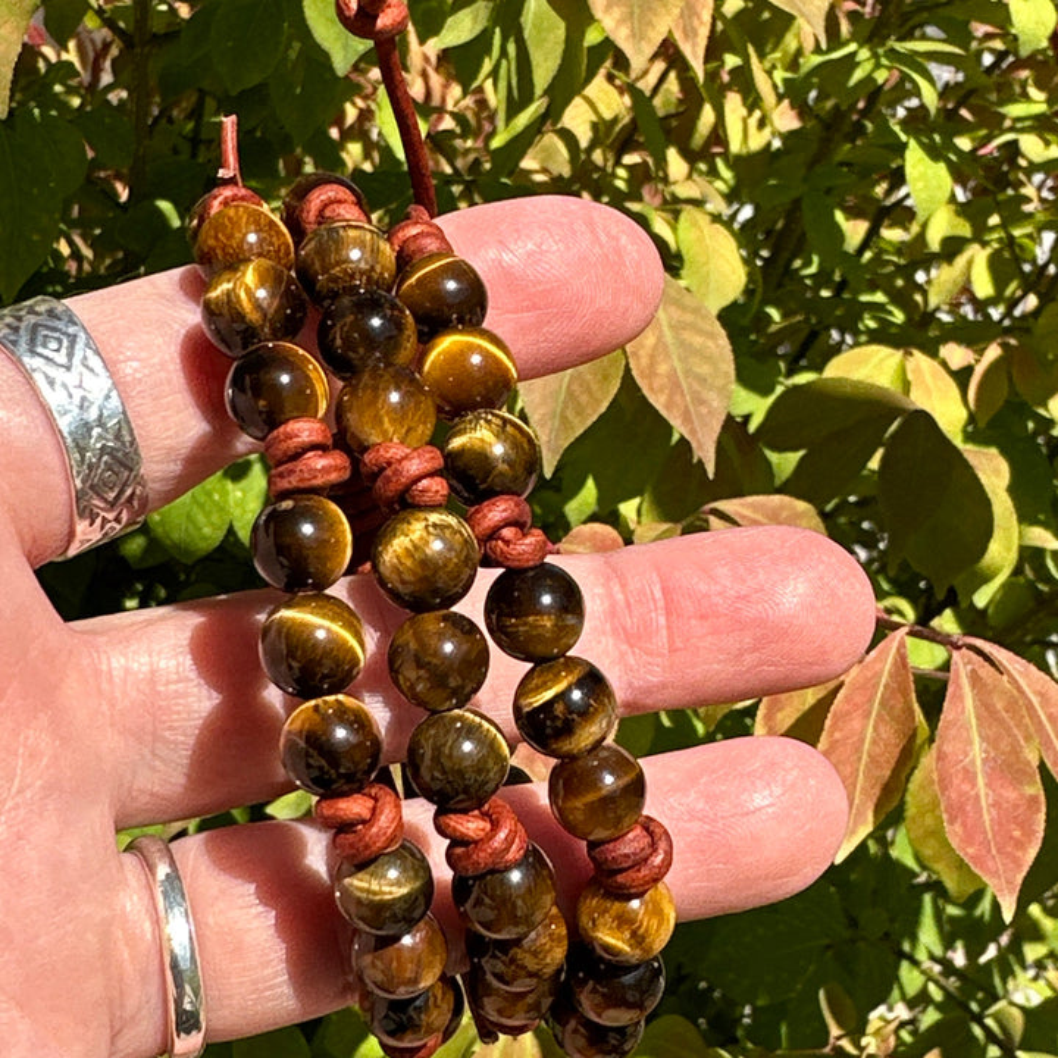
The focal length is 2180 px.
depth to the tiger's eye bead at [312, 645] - 0.219 meters.
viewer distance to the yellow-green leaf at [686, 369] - 0.263 meters.
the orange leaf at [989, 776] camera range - 0.251 meters.
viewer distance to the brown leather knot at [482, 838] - 0.222 meters.
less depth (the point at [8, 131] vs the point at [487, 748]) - The point at [487, 748].
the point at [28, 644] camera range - 0.235 meters.
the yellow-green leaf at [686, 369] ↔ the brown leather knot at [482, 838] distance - 0.070 meters.
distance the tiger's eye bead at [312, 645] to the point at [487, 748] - 0.021 meters.
